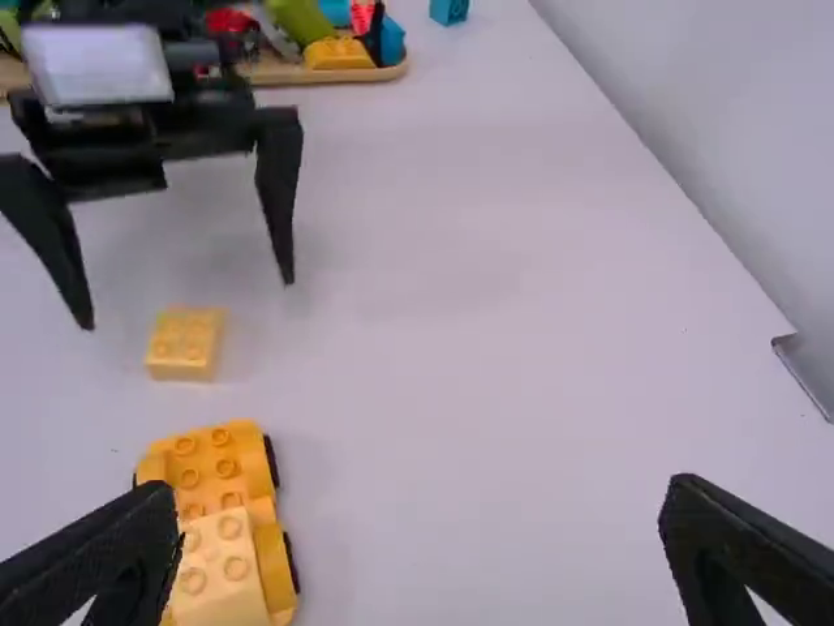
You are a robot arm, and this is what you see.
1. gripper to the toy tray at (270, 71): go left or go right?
Left
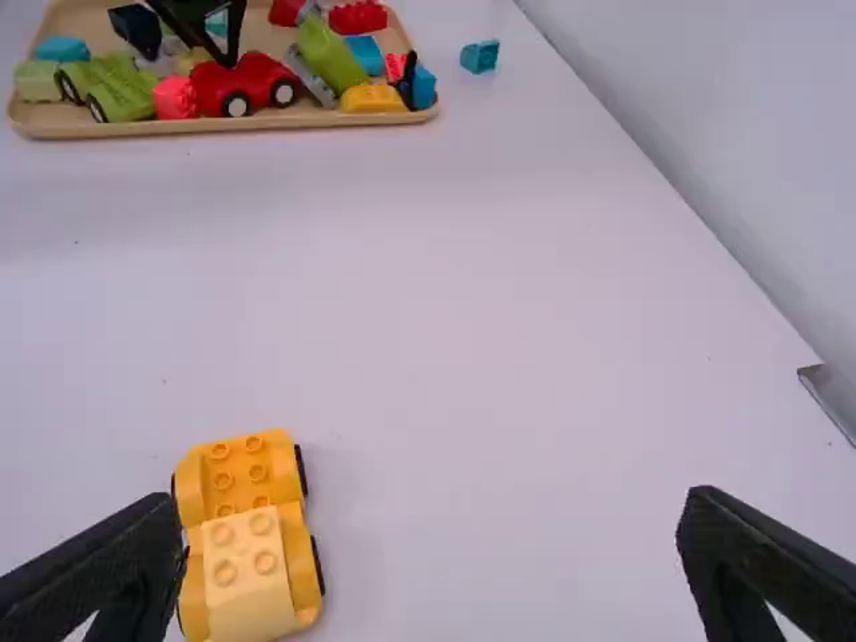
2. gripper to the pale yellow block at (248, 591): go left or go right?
Left
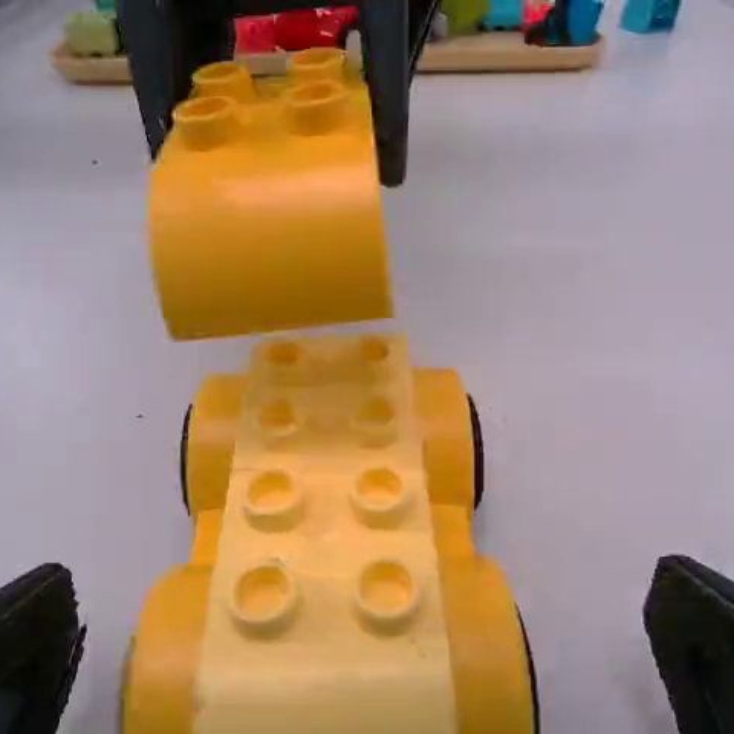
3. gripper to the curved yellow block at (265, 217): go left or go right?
Left
